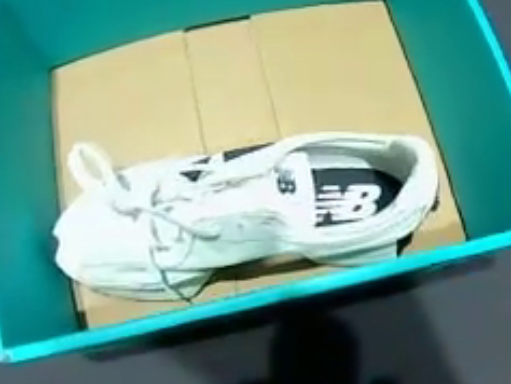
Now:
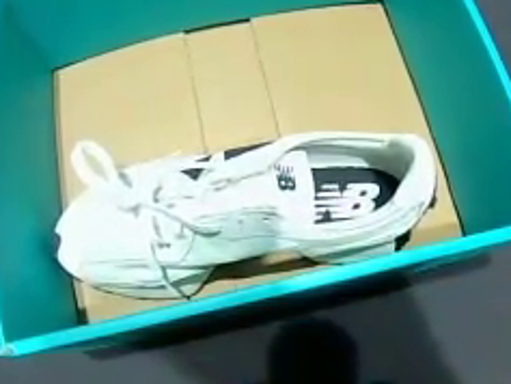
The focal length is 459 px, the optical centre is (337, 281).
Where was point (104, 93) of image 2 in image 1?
[103, 93]
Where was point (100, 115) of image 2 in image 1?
[98, 115]
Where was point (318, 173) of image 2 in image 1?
[318, 174]
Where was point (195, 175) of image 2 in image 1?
[193, 177]
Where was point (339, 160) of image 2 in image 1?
[340, 161]
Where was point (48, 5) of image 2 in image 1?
[45, 4]
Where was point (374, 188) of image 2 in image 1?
[375, 190]
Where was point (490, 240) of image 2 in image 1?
[494, 244]
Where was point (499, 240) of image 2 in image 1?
[503, 244]
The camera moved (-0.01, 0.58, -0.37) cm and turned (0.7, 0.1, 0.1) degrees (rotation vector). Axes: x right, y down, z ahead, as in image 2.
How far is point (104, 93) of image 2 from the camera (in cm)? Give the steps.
Same point in image 1: (103, 93)
Lens distortion: too large to triangulate
Depth ≈ 37.1 cm
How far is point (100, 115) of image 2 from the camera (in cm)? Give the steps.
Same point in image 1: (98, 115)
Lens distortion: too large to triangulate
Depth ≈ 36.9 cm
